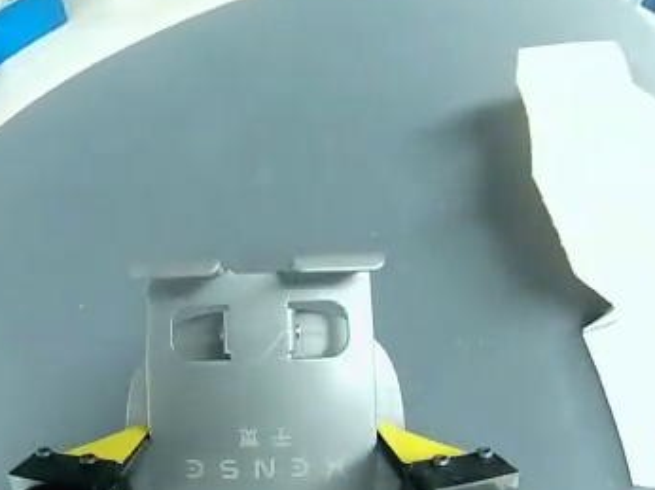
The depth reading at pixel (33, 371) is 0.202 m.
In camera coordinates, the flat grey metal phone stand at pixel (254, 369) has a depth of 0.101 m.
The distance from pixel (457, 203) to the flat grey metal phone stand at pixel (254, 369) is 0.215 m.
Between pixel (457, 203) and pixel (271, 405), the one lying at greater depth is pixel (457, 203).
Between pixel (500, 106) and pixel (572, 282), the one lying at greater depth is pixel (500, 106).
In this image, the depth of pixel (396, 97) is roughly 0.306 m.
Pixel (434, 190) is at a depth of 0.275 m.
